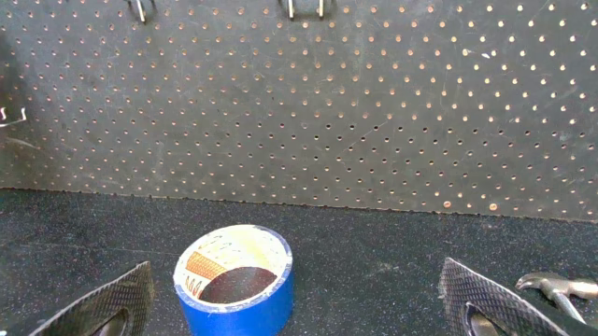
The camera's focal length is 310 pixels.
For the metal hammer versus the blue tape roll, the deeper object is the metal hammer.
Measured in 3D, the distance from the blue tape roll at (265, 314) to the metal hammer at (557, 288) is 24.6cm.
